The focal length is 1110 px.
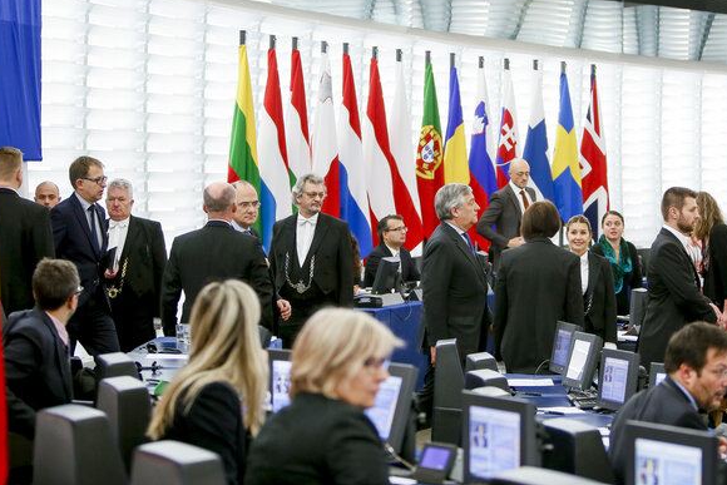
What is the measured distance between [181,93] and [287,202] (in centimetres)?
155

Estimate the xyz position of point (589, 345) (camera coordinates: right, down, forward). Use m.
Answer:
(1.22, 0.56, 5.97)

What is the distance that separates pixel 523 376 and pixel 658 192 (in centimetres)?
1096

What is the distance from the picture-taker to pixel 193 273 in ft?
21.9

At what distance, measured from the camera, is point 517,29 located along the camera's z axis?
14.5m

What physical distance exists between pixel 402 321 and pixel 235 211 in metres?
2.57

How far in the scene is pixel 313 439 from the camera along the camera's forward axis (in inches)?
108

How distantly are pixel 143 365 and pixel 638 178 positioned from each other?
38.6ft

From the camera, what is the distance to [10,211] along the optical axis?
6227mm

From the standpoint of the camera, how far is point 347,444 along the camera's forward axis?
2709 millimetres

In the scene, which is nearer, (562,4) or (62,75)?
(62,75)

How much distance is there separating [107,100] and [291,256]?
3.31 metres

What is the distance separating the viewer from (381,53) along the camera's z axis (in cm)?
1301

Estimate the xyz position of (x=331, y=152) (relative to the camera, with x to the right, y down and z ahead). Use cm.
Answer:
(-31, -88, 1081)

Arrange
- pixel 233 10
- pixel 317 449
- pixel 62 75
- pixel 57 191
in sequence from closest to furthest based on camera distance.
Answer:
1. pixel 317 449
2. pixel 57 191
3. pixel 62 75
4. pixel 233 10

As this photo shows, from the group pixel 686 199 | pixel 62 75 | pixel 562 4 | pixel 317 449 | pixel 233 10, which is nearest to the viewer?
pixel 317 449

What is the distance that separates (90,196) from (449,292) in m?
2.35

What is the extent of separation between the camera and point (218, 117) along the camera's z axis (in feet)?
36.2

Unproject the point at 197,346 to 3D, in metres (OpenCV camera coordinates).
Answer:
(-0.55, 0.34, 3.70)

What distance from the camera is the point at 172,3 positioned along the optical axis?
34.8 ft

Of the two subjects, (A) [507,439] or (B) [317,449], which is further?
(A) [507,439]

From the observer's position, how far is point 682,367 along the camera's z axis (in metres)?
3.85

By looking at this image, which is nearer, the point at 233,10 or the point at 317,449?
the point at 317,449
